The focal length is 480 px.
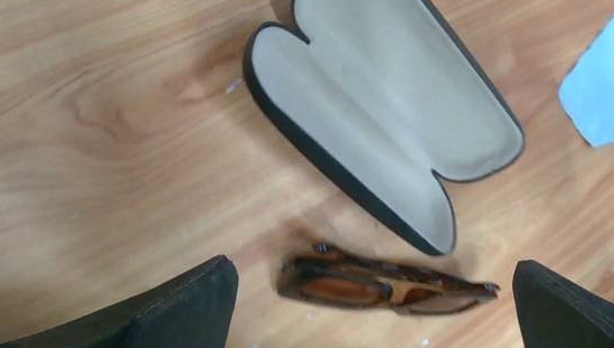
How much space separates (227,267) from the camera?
0.142m

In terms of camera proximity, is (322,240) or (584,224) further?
(584,224)

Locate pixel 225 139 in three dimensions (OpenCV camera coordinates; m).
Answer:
(-0.041, -0.017, 0.260)

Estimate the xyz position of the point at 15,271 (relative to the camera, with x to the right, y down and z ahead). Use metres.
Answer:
(-0.133, 0.045, 0.239)

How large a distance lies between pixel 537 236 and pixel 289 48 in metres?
0.242

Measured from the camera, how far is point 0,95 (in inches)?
8.88

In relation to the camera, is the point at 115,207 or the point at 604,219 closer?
the point at 115,207

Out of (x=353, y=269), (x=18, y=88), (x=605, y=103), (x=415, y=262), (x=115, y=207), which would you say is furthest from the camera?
(x=605, y=103)

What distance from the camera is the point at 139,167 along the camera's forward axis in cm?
24.9

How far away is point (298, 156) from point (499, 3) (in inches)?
6.45

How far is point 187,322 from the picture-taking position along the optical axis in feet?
0.372

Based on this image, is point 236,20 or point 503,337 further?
point 503,337

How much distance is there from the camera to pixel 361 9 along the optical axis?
246 mm

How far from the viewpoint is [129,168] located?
0.811 feet

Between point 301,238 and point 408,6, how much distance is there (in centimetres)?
14.0

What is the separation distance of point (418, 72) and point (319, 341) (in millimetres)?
175

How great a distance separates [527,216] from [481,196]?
0.050 meters

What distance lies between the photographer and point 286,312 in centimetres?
29.0

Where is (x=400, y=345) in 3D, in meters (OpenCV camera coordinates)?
(0.066, 0.120, 0.325)

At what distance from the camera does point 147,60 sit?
9.50 inches

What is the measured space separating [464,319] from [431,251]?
11.2cm

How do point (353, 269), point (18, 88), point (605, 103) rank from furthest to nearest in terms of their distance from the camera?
point (605, 103) → point (353, 269) → point (18, 88)

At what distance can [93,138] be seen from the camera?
0.240m
